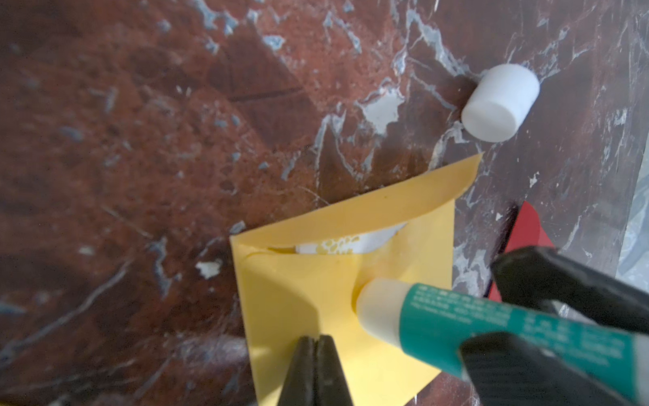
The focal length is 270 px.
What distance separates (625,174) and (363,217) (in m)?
0.476

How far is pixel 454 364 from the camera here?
0.264 feet

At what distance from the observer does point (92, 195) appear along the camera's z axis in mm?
57

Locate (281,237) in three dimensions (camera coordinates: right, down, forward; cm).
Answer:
(-1.3, 1.0, 8.5)

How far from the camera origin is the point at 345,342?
0.355 feet

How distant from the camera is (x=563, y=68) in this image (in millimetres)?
194

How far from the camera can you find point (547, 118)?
19.3 cm

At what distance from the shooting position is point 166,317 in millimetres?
70

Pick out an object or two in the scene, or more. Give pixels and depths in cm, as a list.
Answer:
- glue stick [475, 324]: 7.8 cm
- marble tabletop [97, 165]: 5.7 cm
- white cap [500, 103]: 11.4 cm
- open yellow envelope [294, 286]: 9.0 cm

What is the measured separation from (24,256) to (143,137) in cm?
3.2

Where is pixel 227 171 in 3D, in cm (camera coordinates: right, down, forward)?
(-2.6, -0.8, 7.3)

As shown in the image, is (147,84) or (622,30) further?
(622,30)

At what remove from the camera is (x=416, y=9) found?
10.3 centimetres

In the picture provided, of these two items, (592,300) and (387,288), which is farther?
(387,288)

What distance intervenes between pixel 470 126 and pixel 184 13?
12.4 centimetres

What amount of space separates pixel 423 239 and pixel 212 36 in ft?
0.361

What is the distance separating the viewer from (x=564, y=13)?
18.0 cm

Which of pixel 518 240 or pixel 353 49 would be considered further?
pixel 518 240
